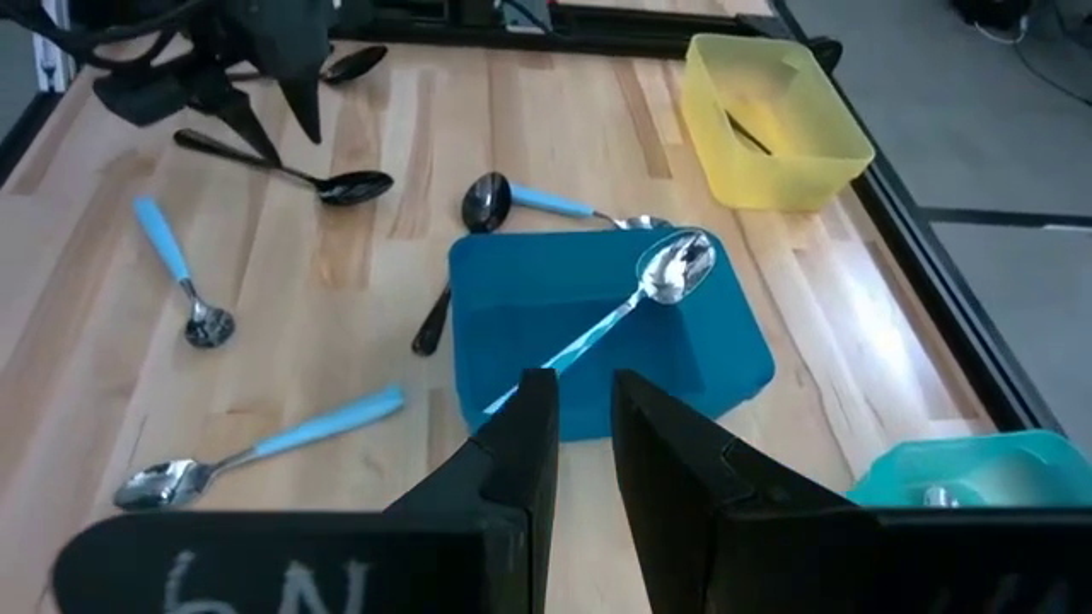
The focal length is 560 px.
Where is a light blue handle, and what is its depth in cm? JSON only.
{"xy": [369, 408], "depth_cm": 34.0}
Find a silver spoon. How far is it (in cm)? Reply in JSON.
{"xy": [676, 263], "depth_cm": 36.9}
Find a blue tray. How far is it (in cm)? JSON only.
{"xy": [536, 282], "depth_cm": 39.4}
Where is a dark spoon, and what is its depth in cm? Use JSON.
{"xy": [350, 188], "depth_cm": 44.0}
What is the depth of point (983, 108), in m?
2.334
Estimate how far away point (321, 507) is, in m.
0.310
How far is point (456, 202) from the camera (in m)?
0.462
